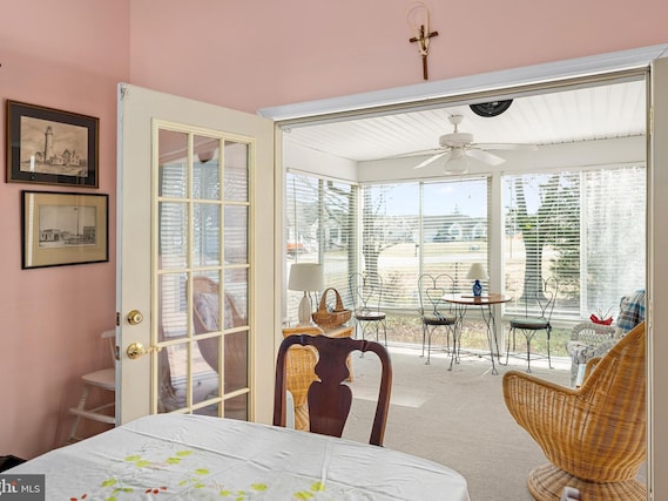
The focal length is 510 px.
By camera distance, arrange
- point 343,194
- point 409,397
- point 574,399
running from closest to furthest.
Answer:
point 574,399, point 409,397, point 343,194

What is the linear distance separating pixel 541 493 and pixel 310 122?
8.04 feet

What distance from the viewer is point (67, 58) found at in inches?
112

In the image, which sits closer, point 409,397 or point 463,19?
point 463,19

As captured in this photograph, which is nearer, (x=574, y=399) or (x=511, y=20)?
(x=511, y=20)

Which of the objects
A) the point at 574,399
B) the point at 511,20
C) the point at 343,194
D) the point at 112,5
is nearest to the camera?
the point at 511,20

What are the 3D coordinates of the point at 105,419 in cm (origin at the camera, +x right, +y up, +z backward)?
(-119, -88, -264)

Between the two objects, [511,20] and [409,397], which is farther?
[409,397]

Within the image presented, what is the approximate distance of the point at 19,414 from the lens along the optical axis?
8.54ft

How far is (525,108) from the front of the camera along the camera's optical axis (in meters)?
4.49

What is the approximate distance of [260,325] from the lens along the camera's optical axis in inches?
109

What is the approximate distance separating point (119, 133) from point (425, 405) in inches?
139

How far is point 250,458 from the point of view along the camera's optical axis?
145 centimetres

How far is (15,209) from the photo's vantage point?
2578 mm

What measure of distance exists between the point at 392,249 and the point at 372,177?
109cm

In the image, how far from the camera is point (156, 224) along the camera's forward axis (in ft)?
7.58

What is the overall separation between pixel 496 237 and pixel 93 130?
5027mm

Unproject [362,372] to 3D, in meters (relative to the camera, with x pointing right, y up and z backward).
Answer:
(0.33, -1.41, -5.84)

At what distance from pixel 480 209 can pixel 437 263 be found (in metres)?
0.95

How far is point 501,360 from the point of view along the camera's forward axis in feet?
20.7

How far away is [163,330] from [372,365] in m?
4.20

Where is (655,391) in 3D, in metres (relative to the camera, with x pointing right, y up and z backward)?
(1.21, -0.53, -1.88)

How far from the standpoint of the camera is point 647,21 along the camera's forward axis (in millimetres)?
1939
